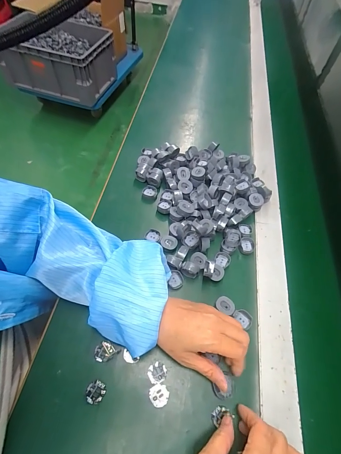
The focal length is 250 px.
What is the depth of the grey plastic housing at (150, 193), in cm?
48.4
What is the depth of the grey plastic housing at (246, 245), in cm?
42.7
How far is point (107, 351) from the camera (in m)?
0.329
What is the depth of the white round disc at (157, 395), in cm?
30.9
